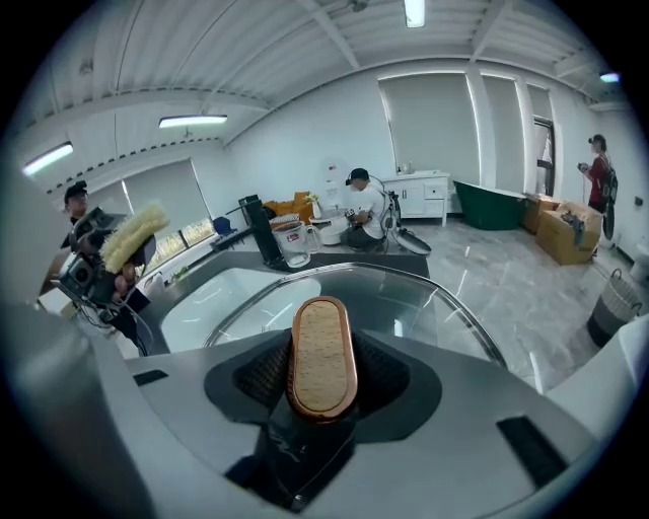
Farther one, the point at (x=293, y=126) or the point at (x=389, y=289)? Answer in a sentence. Comparing how far the point at (x=293, y=126) and the point at (x=389, y=289) are from the camera, the farther is the point at (x=293, y=126).
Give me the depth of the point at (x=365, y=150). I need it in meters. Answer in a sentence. The camera depth at the point at (x=365, y=150) is 2.29 metres.
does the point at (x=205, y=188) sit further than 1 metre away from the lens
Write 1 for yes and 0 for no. 1
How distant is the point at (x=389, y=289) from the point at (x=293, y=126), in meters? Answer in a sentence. The actual distance between the point at (x=293, y=126) and the point at (x=389, y=289) is close to 3.56 metres.
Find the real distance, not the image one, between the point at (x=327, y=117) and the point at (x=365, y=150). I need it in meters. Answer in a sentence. The distance separating the point at (x=327, y=117) and the point at (x=365, y=150) is roughly 0.96 metres.
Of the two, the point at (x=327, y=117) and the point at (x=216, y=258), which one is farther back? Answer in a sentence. Checking the point at (x=327, y=117) against the point at (x=216, y=258), the farther from the camera turns out to be the point at (x=327, y=117).
